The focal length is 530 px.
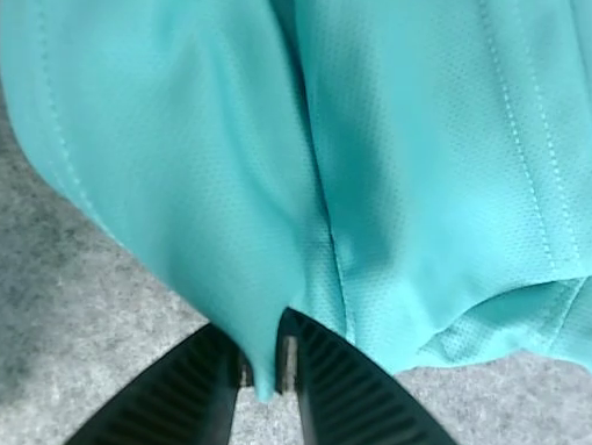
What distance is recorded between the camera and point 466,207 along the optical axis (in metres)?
0.135

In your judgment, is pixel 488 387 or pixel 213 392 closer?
pixel 213 392

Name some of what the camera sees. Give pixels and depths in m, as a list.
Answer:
- teal shirt [412, 146]: 0.129 m

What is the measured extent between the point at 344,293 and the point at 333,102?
0.159ft

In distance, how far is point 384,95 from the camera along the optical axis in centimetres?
12.4

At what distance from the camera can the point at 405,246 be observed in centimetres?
13.3

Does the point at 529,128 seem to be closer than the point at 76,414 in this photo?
Yes

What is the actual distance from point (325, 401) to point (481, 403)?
12.1 cm

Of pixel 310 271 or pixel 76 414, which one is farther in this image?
pixel 76 414

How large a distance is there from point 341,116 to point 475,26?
39 millimetres

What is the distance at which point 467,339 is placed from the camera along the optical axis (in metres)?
0.144

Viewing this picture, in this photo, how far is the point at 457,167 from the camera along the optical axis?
13.2 centimetres

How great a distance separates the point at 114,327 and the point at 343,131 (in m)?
0.086

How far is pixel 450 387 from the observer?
186 millimetres

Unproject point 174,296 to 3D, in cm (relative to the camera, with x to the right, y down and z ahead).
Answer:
(-3.5, 2.1, 15.4)

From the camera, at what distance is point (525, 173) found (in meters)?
0.131

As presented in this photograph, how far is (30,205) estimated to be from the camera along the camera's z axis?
137mm

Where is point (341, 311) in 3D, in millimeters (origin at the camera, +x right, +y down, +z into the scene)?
(12, 23, 137)
